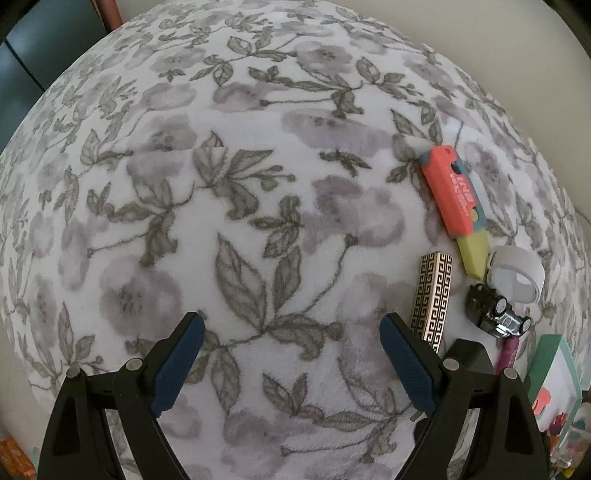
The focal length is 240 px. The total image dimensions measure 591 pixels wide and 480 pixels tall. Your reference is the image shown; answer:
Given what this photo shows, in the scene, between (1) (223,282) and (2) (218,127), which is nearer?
(1) (223,282)

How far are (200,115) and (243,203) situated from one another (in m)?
0.088

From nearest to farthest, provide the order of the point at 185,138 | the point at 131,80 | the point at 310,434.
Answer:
1. the point at 310,434
2. the point at 185,138
3. the point at 131,80

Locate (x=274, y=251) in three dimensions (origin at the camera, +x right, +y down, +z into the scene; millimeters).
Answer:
(-13, 7, 144)

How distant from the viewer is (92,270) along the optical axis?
132 mm

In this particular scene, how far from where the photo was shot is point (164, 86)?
180 mm

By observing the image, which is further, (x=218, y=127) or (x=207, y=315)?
(x=218, y=127)

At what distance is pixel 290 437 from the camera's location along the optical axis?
115mm

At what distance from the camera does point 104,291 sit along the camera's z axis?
0.130 metres

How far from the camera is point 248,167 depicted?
15.5 cm

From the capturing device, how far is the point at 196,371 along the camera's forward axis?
0.402 ft

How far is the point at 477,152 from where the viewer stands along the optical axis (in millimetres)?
176

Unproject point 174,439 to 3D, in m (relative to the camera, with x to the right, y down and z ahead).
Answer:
(-0.084, 0.138, 0.106)

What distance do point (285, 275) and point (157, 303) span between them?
0.086 metres

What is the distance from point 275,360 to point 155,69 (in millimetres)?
315

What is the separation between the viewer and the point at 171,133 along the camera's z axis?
0.524 feet

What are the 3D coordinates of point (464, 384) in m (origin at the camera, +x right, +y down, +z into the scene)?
(0.056, 0.046, 0.053)

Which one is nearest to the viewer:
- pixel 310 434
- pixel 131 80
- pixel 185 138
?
pixel 310 434

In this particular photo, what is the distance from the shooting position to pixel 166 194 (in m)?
0.149

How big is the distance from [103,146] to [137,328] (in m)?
0.171

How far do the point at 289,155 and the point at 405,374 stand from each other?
0.480 ft

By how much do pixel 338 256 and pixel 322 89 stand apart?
0.488 ft

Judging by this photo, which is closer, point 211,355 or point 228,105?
point 211,355
